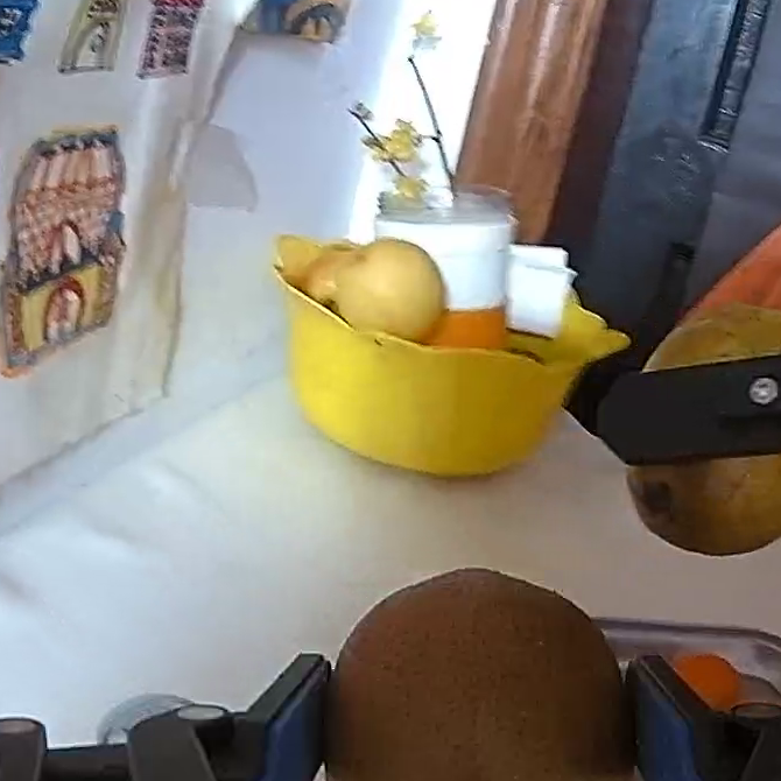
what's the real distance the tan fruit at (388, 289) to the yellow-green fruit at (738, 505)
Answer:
285 millimeters
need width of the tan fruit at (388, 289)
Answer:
57 millimeters
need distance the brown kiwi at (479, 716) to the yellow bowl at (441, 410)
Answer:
358 millimeters
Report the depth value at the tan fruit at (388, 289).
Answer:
426 millimeters
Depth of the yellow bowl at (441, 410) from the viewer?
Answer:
472 millimeters
